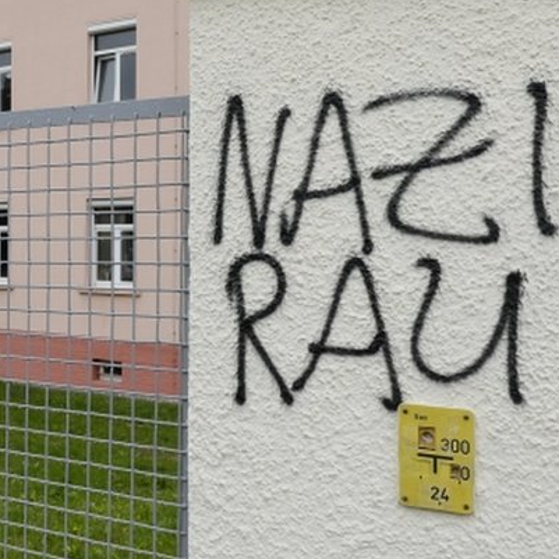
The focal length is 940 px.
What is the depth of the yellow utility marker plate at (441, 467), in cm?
206.4
